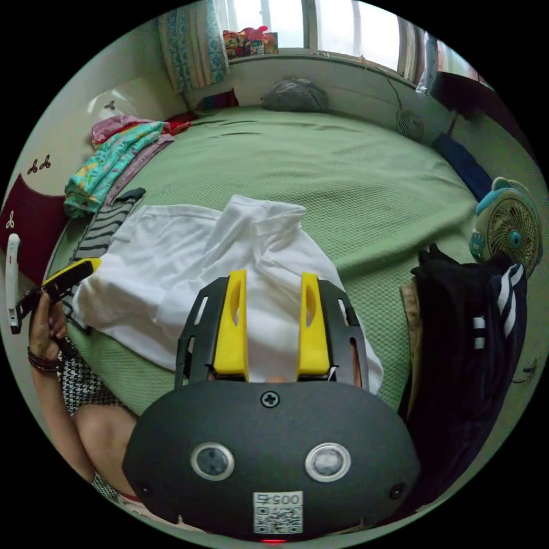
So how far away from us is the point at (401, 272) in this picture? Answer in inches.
8

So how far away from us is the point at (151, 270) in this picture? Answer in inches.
9

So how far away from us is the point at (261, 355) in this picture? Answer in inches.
6

